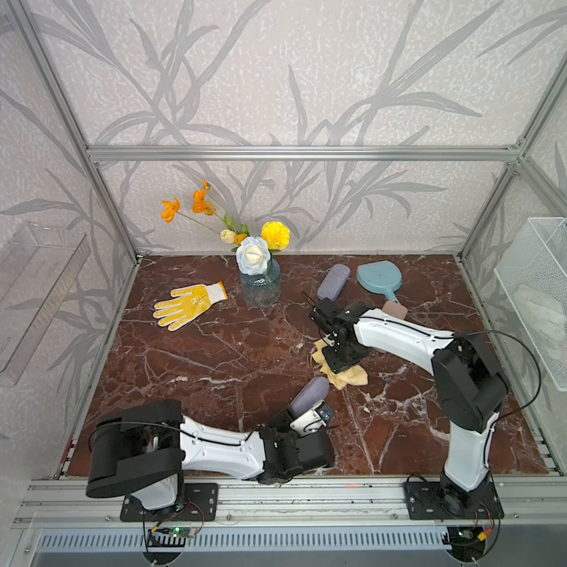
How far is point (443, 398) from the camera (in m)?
0.527
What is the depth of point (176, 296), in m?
1.115
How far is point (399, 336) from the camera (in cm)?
59.0
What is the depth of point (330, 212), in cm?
115.4
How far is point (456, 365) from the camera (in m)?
0.502
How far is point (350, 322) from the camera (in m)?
0.664
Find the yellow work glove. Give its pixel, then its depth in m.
(186, 303), 1.095 m
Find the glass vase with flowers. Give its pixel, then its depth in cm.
(258, 267), 78.0 cm
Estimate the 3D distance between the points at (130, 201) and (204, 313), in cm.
42.8
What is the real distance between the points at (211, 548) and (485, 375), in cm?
62.9
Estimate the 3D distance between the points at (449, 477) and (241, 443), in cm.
40.7
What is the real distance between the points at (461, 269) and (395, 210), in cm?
33.2
